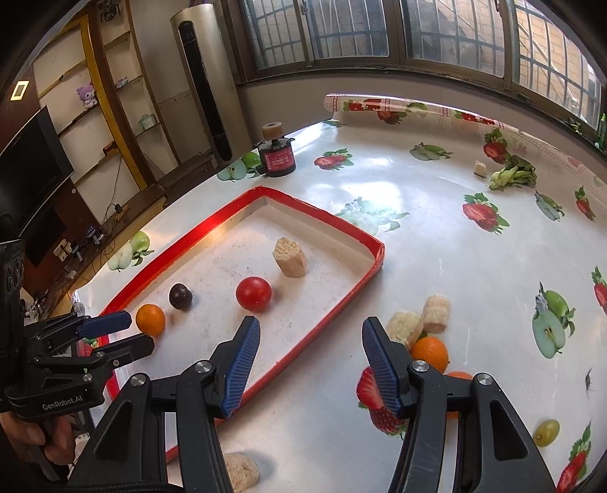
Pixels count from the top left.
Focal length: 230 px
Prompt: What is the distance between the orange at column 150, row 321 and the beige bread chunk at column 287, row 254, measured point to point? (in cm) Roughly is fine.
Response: 16 centimeters or so.

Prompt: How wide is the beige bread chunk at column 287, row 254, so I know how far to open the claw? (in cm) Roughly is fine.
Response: Maybe 3 centimeters.

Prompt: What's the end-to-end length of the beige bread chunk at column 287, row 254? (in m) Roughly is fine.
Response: Maybe 0.04 meters.

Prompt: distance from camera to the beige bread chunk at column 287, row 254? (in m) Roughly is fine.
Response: About 0.21 meters.

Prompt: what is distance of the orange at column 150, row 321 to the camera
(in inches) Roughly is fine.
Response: It's roughly 8 inches from the lens.

